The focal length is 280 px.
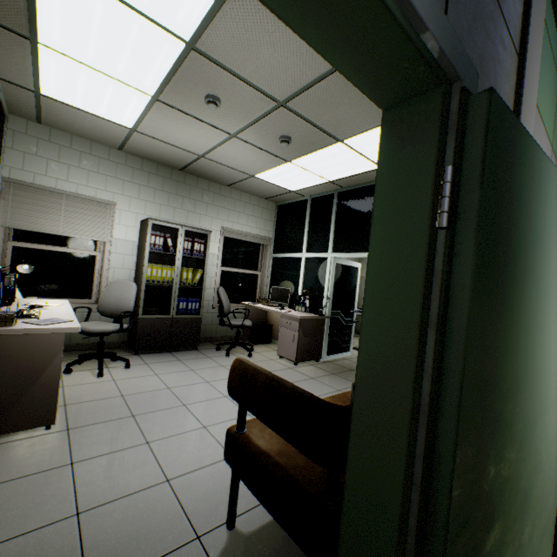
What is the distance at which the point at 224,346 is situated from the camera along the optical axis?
558cm

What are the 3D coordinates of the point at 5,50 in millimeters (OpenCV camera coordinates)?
(-2522, -2112, 2574)

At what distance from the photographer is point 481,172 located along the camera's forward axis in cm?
81

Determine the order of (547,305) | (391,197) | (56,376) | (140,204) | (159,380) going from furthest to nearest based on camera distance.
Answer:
(140,204), (159,380), (56,376), (547,305), (391,197)

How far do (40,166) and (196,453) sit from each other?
446cm

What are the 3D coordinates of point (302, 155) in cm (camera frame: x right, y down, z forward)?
(35, -180, 407)

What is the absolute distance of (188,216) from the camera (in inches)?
213

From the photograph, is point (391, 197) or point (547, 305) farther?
point (547, 305)

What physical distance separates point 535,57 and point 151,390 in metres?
4.13

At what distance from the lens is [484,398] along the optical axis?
0.89 m

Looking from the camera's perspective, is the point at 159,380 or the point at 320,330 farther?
the point at 320,330

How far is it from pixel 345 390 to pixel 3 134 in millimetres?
5770

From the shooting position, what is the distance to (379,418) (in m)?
0.89

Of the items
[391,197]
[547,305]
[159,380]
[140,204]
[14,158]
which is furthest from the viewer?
[140,204]

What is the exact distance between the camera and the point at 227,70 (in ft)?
8.41

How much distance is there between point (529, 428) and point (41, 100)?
17.3 feet

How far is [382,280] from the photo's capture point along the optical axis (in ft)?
3.03

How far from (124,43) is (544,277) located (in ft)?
11.0

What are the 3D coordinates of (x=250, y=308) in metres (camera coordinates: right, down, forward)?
(-0.63, 0.66, 6.16)

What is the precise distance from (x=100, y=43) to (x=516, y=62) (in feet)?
9.89

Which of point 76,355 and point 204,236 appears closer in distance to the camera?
point 76,355

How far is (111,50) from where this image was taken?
2.44 metres

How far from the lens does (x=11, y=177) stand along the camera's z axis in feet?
12.6
